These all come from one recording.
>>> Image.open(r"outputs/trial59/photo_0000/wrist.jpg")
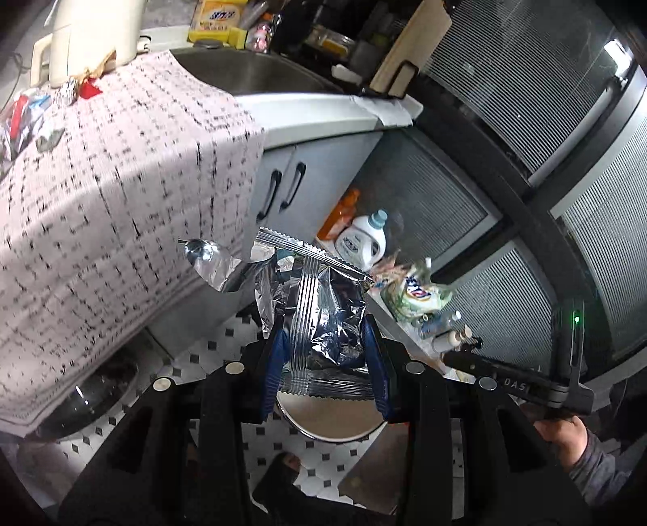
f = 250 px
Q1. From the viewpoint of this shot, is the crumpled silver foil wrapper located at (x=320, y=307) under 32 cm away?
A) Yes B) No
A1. A

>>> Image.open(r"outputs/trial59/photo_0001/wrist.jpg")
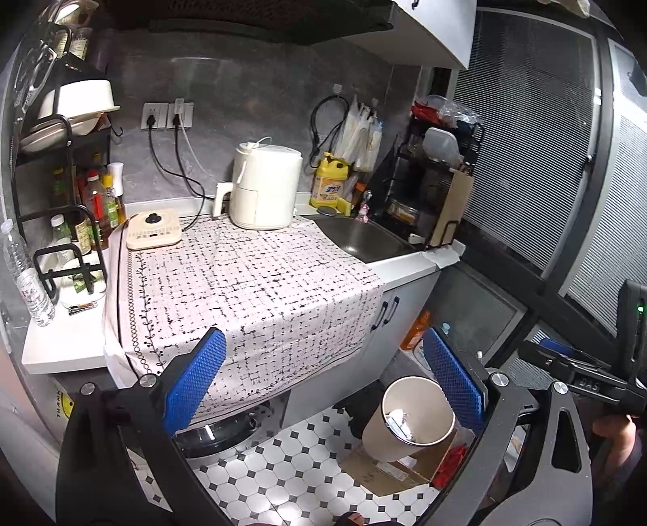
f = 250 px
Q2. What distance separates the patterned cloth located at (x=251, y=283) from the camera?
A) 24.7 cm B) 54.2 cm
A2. B

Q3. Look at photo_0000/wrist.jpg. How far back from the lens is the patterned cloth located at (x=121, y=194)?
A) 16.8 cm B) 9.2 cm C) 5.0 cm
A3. A

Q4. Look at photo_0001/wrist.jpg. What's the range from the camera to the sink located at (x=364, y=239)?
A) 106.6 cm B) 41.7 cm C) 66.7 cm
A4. A

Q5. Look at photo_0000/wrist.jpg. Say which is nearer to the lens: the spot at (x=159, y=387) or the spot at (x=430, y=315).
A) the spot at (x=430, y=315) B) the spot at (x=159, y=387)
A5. B

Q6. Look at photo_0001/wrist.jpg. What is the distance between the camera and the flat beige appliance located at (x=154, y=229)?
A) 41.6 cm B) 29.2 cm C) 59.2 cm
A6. C

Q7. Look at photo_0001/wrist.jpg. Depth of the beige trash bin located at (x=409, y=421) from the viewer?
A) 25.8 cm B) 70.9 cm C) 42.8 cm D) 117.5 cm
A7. B

